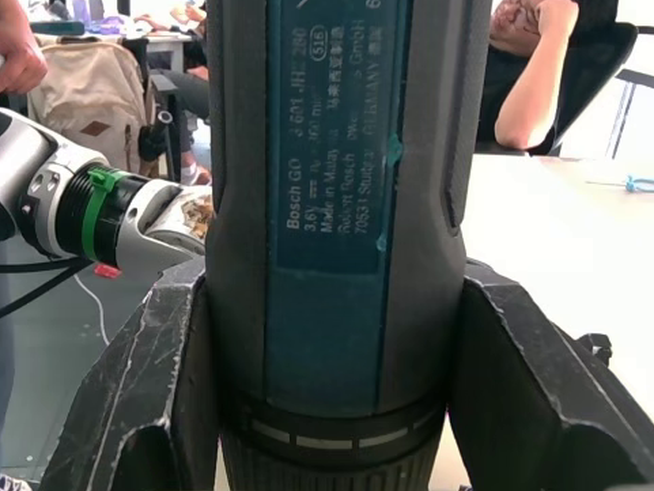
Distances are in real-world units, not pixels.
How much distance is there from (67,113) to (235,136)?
1251mm

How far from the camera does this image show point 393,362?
73 mm

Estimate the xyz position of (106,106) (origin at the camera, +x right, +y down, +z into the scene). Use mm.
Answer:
(-501, -316, 1169)

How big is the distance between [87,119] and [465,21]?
126.3cm

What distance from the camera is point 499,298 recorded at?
0.241ft

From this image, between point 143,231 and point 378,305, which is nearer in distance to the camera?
point 378,305

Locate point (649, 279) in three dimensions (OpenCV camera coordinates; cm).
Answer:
(25.7, 2.6, 44.3)

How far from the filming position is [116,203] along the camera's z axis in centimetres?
27.9

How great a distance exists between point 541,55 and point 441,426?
108.7 cm

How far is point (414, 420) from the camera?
0.08 meters

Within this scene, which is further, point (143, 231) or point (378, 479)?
point (143, 231)

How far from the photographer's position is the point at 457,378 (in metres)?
0.08

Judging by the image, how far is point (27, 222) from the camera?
301mm

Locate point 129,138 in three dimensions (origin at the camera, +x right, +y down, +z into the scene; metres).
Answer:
(-0.471, -0.257, 1.238)

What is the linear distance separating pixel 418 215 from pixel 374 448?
0.115 ft

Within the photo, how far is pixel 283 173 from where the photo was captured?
63mm

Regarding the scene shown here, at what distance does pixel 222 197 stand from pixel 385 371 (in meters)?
0.03

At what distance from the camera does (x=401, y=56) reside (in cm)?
5.9

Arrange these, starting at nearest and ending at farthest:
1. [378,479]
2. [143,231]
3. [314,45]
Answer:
[314,45] < [378,479] < [143,231]

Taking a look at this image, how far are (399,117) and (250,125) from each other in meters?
0.02

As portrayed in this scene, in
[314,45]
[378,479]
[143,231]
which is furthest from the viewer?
[143,231]

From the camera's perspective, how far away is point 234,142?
0.211 ft

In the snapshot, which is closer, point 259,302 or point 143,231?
point 259,302
